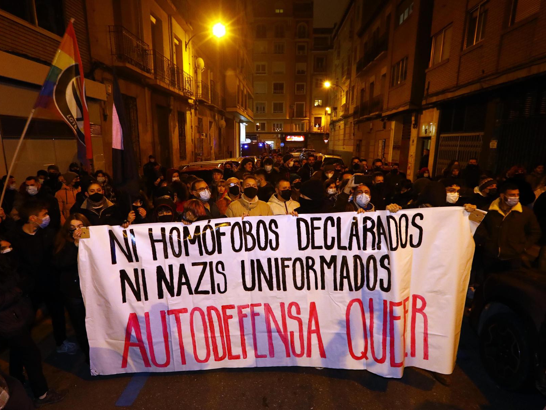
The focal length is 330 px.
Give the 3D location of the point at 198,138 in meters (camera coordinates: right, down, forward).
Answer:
(-5.53, -4.91, 24.13)

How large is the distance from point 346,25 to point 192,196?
1748 inches

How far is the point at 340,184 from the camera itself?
23.8 ft

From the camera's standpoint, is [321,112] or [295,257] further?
[321,112]

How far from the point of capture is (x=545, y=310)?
117 inches

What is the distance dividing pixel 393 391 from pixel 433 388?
41 centimetres

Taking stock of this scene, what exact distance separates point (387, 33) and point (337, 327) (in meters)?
24.5

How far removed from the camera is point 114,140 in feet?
11.3

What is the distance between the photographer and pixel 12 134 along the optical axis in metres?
8.87

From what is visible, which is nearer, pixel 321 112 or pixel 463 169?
pixel 463 169

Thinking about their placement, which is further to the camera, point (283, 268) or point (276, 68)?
point (276, 68)

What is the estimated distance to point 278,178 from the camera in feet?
18.6

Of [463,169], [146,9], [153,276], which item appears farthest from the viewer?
[146,9]

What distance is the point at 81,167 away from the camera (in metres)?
9.82

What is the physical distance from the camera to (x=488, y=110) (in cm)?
1246

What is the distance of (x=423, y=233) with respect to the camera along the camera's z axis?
11.1 feet

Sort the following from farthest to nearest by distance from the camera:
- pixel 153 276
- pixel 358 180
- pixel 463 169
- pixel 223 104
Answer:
pixel 223 104
pixel 463 169
pixel 358 180
pixel 153 276

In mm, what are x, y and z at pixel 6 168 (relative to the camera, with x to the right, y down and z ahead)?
(-7204, -985, 8477)

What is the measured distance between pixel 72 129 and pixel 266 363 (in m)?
3.83

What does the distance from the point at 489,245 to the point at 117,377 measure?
4.92 m

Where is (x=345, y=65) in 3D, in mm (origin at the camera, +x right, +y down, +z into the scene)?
(9253, -17845, 43192)

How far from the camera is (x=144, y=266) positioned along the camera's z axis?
3.25 m

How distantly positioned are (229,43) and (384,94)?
1561cm
